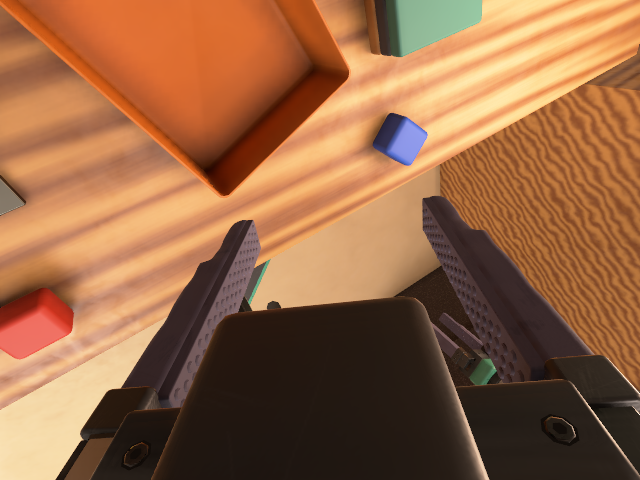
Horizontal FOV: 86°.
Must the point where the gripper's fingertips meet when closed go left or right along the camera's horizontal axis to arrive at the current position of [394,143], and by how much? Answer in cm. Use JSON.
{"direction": "right", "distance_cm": 10.2}

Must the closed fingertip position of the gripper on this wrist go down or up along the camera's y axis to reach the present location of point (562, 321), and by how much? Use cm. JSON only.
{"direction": "down", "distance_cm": 2.7}

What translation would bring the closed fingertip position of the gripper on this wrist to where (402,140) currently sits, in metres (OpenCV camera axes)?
(0.115, -0.142, 0.346)

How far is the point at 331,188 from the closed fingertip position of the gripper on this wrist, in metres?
0.388

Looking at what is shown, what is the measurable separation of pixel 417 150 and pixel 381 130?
0.215ft

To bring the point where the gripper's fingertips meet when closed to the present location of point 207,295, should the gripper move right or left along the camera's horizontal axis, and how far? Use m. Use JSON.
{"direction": "left", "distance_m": 0.047}

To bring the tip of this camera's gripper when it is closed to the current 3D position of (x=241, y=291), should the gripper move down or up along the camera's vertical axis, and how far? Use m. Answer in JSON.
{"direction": "down", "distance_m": 0.028}

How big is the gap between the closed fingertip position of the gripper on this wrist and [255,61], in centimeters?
32.2

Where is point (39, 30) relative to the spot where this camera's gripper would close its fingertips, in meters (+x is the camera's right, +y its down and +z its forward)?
(-0.223, -0.152, 0.093)

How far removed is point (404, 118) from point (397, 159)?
0.201 feet

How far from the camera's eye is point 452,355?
0.523m

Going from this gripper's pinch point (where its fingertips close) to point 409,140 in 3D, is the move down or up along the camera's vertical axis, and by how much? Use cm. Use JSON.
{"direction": "up", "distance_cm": 14.4}

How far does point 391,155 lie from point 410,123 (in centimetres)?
5.3

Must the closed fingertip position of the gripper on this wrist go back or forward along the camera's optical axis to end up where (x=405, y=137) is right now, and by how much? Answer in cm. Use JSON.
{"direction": "forward", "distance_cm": 34.6}

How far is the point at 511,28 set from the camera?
57.3 centimetres

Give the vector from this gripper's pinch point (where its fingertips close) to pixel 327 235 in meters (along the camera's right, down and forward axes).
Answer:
(0.026, -0.013, 1.427)

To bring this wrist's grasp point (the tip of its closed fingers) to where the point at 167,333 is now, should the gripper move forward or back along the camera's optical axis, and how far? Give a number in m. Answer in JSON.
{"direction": "back", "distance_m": 0.068}

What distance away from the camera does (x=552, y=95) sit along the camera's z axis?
0.712 meters

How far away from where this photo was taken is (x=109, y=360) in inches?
53.15

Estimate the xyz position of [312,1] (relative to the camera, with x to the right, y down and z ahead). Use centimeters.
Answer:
(-0.7, -22.5, 32.3)
